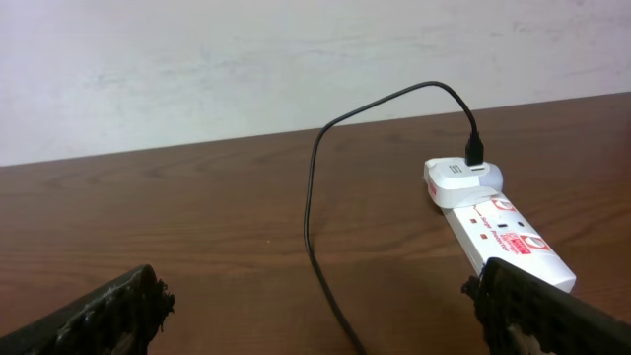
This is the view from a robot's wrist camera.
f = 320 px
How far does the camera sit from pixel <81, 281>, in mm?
358 mm
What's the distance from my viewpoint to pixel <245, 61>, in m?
0.556 m
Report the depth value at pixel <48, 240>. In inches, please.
17.4 in
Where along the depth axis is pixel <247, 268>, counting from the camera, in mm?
333 mm
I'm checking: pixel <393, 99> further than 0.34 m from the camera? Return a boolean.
true
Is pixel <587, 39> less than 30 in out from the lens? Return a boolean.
true
